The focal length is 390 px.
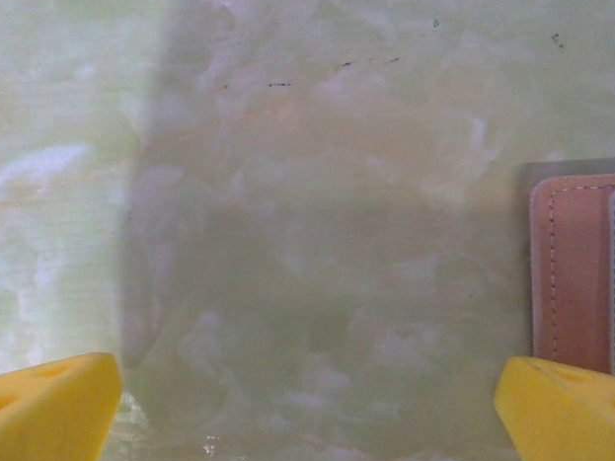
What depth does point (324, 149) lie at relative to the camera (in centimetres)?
9.5

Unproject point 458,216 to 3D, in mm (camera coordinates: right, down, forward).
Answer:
(36, -3, 93)

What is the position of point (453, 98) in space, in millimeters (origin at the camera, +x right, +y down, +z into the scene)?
(35, -32, 93)

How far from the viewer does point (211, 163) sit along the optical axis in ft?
0.316

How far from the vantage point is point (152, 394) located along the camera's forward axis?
97mm

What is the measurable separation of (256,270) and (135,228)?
32mm

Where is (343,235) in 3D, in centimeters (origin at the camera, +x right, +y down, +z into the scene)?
(0.9, 0.1, 9.5)

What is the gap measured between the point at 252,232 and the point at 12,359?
7.1 cm

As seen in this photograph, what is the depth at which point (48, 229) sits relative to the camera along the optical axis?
0.323ft

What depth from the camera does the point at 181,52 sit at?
0.317 ft

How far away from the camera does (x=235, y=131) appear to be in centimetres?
9.6

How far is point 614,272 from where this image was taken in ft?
0.291

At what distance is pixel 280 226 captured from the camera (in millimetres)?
95

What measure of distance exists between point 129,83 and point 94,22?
1.9 centimetres

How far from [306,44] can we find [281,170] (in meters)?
0.032

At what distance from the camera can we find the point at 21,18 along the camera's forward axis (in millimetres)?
99

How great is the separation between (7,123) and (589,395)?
0.144 meters

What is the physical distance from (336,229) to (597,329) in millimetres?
65
